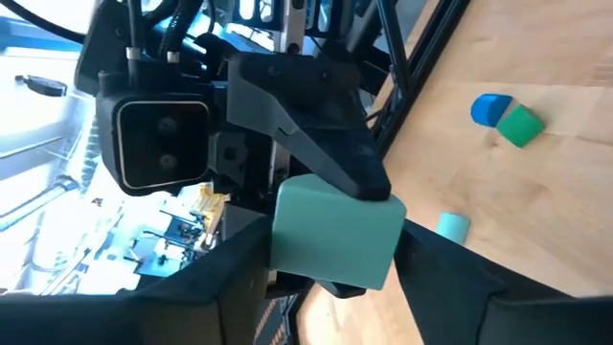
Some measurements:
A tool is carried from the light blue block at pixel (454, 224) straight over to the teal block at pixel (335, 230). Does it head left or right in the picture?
Left.

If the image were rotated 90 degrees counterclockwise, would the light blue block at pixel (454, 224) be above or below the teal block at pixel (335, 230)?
Above.

